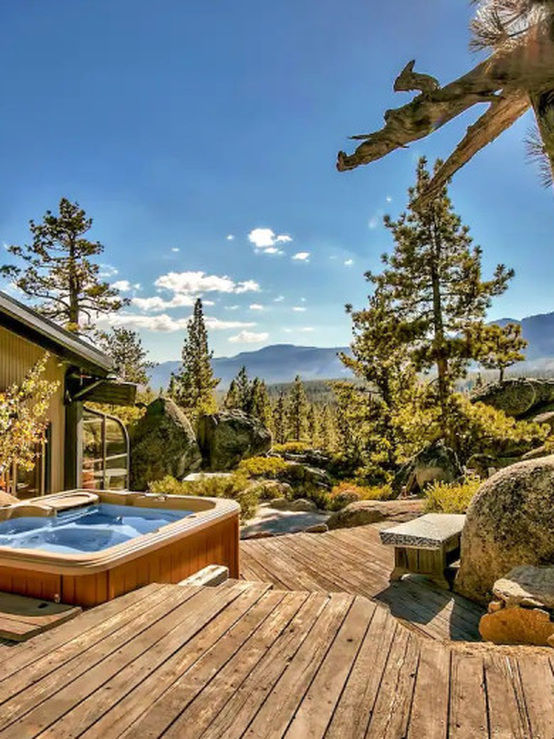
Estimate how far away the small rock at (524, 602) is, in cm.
370.7
